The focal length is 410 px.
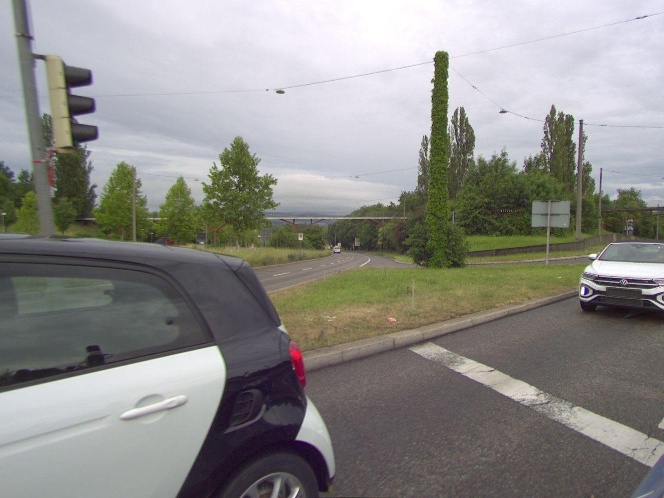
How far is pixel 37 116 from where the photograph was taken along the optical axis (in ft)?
13.2

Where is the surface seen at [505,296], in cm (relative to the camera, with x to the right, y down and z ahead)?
(409, 108, 953)

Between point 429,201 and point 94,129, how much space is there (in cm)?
2047

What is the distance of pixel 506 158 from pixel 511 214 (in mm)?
9128

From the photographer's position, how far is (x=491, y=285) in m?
11.6

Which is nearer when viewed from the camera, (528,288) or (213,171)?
(528,288)

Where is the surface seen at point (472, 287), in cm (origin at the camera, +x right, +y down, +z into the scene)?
(396, 104, 1146)

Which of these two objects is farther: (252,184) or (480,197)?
(480,197)

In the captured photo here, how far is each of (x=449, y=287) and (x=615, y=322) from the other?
183 inches

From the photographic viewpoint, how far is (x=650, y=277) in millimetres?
7523

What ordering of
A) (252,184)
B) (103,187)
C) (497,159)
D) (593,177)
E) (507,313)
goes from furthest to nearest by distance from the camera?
1. (593,177)
2. (103,187)
3. (497,159)
4. (252,184)
5. (507,313)

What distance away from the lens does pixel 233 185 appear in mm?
38228

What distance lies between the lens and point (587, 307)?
8.73m

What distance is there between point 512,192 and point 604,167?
30.9m

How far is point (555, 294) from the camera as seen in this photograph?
10054 mm

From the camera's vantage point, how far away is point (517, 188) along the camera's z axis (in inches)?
1665

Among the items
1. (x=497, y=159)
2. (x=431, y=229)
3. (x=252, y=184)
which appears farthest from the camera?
(x=497, y=159)

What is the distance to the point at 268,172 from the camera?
38.2 m

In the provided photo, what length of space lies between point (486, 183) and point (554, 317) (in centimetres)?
4095

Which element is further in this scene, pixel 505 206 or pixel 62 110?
pixel 505 206

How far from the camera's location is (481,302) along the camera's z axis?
8803 millimetres

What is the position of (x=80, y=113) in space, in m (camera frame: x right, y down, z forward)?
(-2.58, -1.34, 4.35)

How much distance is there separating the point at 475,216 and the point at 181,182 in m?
55.3
